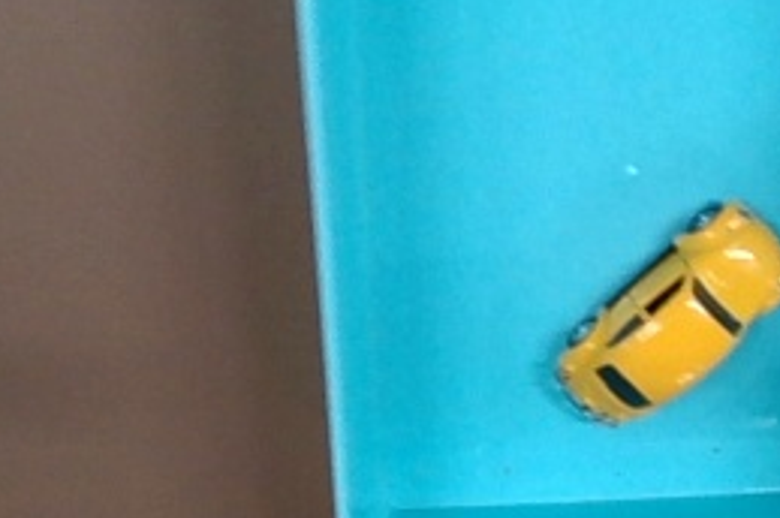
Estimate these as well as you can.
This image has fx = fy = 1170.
To lose sight of the car as quickly as possible by panning, which way should the camera go, right or left? Answer: left
If you covered the left half of this photo with your hand, would most of the car still be visible? Answer: yes
